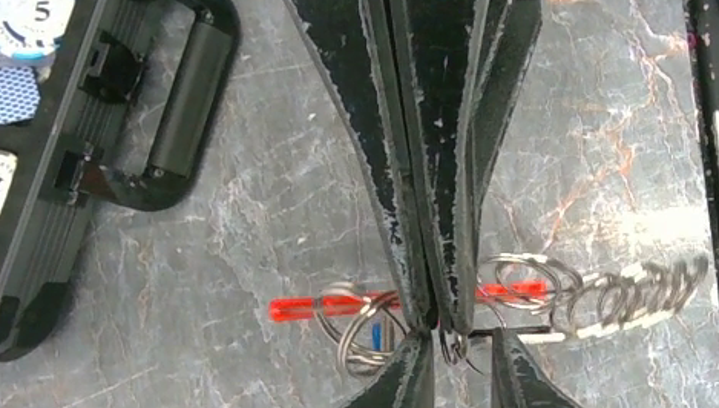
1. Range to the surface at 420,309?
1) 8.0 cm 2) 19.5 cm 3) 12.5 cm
3)
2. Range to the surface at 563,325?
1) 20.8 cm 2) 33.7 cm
2)
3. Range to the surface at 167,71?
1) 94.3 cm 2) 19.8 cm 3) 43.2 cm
3)
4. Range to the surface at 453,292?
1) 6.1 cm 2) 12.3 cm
2)
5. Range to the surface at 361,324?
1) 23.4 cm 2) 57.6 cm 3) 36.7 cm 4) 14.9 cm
3)
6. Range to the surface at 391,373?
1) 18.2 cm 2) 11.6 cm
2)
